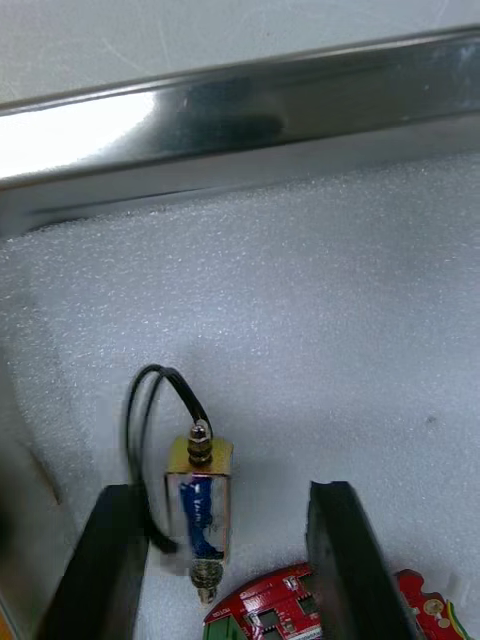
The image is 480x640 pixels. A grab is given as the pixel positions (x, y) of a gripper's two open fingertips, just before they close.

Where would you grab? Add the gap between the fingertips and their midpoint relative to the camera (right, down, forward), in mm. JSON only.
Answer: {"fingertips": [[126, 492], [267, 497]], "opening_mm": 39, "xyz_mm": [-9, 51, 109]}

